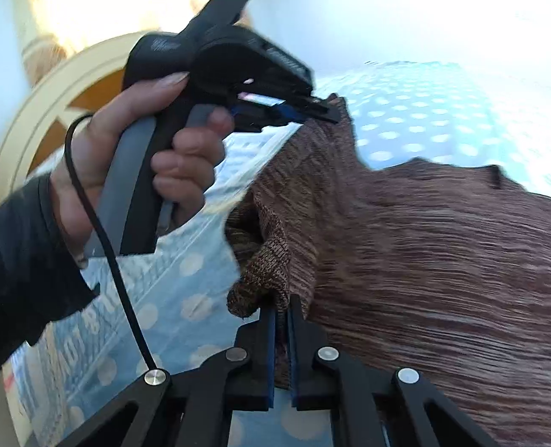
How far back is the spot at column 338, row 289 relative to the spot at column 197, row 80, as seen by the camera?
1. 5.9 centimetres
2. 12.2 centimetres
3. 25.0 centimetres
1

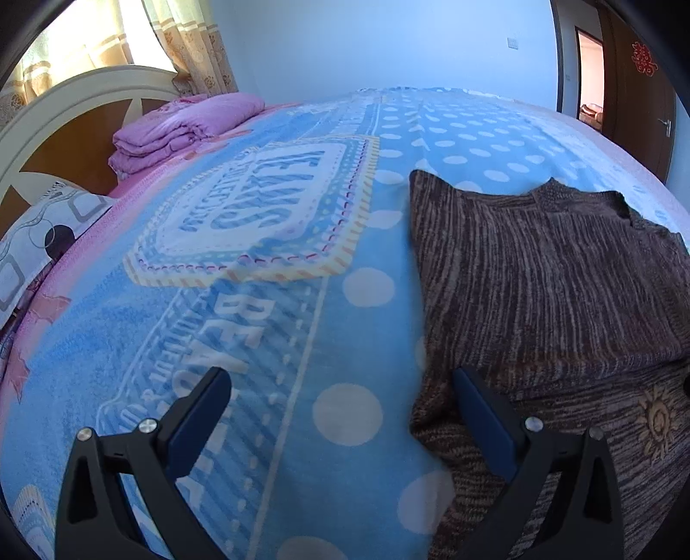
How far back is the spot at column 465, row 227 relative to the spot at column 308, row 340, as seen by the camera?
1. 4.7 centimetres
2. 2.9 centimetres
2

